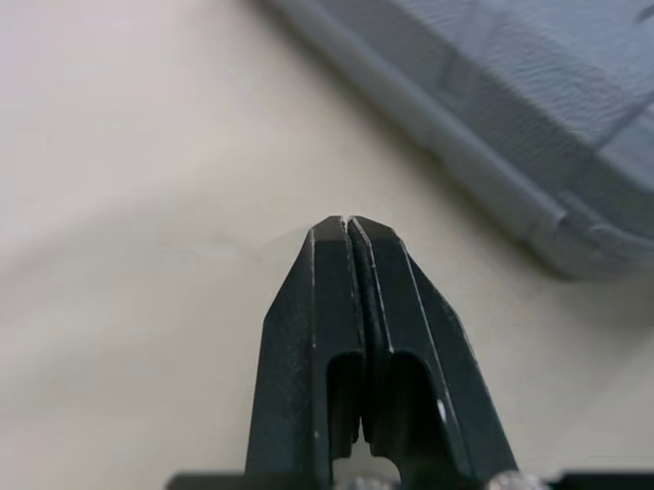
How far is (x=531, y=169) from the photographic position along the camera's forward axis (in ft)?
0.27

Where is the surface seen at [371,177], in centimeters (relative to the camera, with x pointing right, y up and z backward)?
(1.3, 2.0, -11.7)

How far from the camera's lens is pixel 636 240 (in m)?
0.07

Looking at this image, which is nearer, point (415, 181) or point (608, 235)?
point (608, 235)

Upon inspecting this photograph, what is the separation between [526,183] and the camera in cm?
8.4

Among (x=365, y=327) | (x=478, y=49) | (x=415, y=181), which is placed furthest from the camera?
(x=415, y=181)

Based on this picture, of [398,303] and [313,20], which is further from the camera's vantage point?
[313,20]

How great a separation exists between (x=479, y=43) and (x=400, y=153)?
0.04m

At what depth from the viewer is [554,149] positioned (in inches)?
2.97

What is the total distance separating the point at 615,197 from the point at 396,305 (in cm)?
4.5

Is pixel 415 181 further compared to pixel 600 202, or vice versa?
pixel 415 181

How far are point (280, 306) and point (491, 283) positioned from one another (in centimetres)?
6.0

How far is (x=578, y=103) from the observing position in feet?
0.24

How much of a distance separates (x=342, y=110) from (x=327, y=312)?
91mm

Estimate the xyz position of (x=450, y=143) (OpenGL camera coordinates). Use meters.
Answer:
(0.030, 0.025, -0.098)

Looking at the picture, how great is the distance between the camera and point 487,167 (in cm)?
9.1

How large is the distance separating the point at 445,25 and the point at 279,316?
7.1 centimetres

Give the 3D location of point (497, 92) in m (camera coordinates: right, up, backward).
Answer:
(0.034, 0.031, -0.080)

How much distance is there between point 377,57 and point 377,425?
88mm

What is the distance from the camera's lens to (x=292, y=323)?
61 mm

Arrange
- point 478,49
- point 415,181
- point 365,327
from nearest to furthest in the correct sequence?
point 365,327 → point 478,49 → point 415,181

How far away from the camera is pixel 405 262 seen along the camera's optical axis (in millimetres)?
71

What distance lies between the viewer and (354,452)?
0.07 meters
